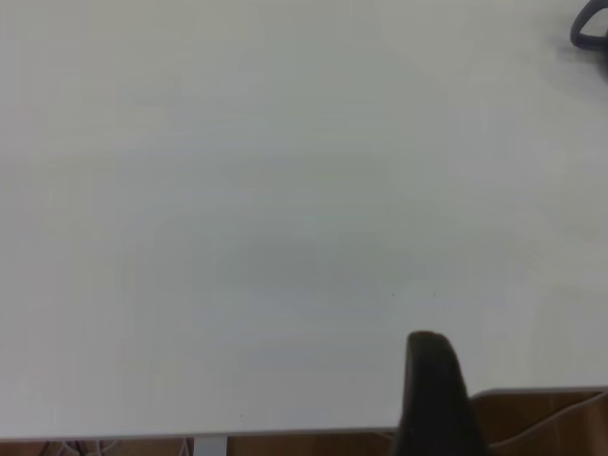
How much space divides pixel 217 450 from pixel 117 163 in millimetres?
795

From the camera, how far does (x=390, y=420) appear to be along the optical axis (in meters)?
0.453

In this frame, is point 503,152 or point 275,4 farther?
point 275,4

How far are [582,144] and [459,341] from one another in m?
0.216

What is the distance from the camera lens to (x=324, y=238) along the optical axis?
0.518 metres

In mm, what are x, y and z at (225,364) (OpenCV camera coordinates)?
(-58, 101, 473)

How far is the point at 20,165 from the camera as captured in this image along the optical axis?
1.832ft

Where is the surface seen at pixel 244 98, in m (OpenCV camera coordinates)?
(-0.054, -0.118, 0.585)

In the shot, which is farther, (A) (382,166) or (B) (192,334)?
(A) (382,166)

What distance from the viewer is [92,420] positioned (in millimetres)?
458

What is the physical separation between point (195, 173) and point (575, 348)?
0.332 metres

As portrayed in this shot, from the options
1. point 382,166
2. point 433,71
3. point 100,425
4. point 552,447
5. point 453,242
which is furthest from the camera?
point 552,447

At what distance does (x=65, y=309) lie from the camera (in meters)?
0.497

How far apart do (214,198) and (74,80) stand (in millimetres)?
185

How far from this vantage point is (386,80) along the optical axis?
590mm

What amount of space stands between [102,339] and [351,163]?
0.807ft

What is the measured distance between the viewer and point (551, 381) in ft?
1.507

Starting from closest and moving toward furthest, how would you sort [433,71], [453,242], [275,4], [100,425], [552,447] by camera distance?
[100,425]
[453,242]
[433,71]
[275,4]
[552,447]

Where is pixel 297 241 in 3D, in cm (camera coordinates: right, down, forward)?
(-0.5, 1.1, 51.8)

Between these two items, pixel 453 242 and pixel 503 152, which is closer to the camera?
pixel 453 242

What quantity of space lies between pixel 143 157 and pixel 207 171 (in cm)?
5.8

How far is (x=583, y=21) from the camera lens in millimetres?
551

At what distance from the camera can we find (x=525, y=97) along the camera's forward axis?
0.577 m
